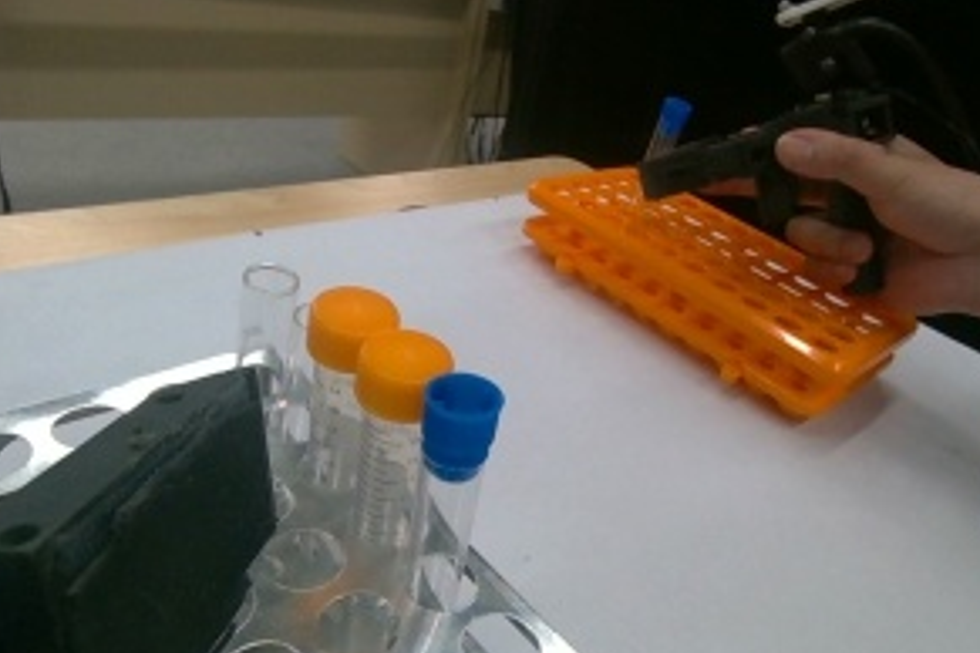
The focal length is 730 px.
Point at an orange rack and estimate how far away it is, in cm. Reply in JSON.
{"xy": [796, 338], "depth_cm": 39.6}
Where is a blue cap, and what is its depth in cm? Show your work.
Pixel: (459, 395)
Edge pixels: (456, 480), (466, 373)
Size in pixels = sqrt((466 - 456)^2 + (480 - 373)^2) = 107 px
Real size: about 2.3 cm
Depth = focal length * real size / size in pixels = 730 * 2.3 / 107 = 15.7 cm
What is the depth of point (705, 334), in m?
0.431
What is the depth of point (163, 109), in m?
1.438
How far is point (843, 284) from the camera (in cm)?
45.7
